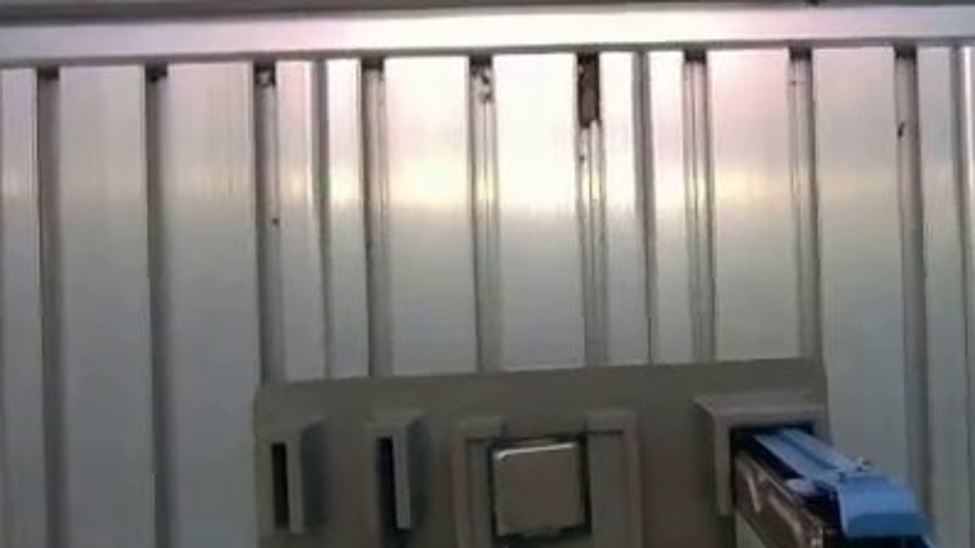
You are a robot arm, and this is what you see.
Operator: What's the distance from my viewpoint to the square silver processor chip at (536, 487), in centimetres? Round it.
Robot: 34 centimetres
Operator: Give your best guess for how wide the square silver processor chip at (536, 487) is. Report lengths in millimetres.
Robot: 32 millimetres
